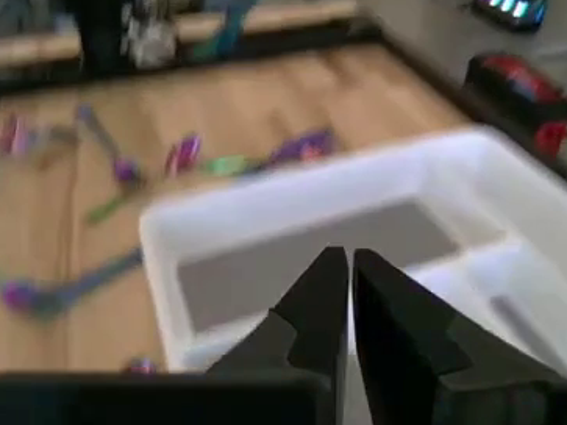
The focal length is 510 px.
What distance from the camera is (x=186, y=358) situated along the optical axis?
0.290 m

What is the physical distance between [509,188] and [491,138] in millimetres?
50

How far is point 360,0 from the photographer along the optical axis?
11.955 ft

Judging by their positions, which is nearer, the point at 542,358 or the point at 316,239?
the point at 542,358

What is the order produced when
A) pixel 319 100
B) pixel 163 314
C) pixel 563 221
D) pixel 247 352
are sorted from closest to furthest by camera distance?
pixel 247 352 < pixel 163 314 < pixel 563 221 < pixel 319 100

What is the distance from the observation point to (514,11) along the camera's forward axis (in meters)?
3.180

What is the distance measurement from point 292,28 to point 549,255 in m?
0.489

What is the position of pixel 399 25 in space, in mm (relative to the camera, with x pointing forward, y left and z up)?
(3276, -766, 1236)

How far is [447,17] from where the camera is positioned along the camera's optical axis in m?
3.368

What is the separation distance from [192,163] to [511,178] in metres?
0.291

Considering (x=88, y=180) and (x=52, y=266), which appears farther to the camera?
(x=88, y=180)

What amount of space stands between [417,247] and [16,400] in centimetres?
38.4

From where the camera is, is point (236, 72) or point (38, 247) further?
point (236, 72)

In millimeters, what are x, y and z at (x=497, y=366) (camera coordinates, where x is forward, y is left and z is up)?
(61, -26, -18)

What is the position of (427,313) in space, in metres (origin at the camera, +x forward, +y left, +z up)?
(0.075, -0.021, -0.015)

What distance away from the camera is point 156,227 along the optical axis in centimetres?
38.3

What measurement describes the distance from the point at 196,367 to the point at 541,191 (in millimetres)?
291

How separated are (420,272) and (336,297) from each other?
0.852 feet

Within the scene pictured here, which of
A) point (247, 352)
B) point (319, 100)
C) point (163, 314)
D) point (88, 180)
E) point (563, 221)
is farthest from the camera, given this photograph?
point (319, 100)

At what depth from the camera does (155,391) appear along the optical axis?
0.036 m

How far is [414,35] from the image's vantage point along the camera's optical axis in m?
3.161

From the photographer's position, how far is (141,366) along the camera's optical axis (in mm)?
330

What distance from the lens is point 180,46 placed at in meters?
0.673
